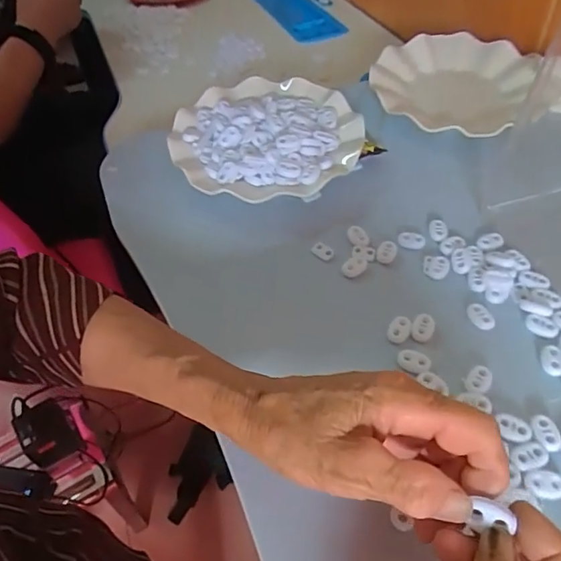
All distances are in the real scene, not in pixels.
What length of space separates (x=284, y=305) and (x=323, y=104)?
0.211 meters

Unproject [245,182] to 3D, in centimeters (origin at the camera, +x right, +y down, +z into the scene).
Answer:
(-3.2, -8.9, 46.0)

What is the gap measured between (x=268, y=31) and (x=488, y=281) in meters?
0.802

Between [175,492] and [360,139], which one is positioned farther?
[175,492]

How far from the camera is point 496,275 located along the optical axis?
1.259ft

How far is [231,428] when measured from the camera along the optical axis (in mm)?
255

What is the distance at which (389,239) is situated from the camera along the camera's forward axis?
416mm

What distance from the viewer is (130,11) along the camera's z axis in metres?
1.001

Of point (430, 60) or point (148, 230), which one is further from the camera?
point (430, 60)

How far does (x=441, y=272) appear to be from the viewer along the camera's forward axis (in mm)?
391

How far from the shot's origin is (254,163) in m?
0.455

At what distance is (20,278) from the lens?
330 mm

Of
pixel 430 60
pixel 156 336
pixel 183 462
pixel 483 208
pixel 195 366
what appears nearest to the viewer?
pixel 195 366

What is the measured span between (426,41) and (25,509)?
63.1 cm

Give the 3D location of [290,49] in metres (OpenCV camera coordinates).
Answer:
(0.018, -0.420, 0.917)

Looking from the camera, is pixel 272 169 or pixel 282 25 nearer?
pixel 272 169

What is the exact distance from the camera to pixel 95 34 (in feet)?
3.108

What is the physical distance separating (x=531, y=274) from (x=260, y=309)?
0.254 m

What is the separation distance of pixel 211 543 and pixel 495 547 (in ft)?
2.857

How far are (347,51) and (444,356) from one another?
0.693 m

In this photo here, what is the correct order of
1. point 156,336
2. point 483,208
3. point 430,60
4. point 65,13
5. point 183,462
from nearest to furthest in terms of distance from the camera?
point 156,336, point 483,208, point 430,60, point 65,13, point 183,462

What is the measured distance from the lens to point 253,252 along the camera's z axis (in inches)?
17.81

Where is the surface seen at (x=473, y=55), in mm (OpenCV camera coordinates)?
(222, -258, 579)
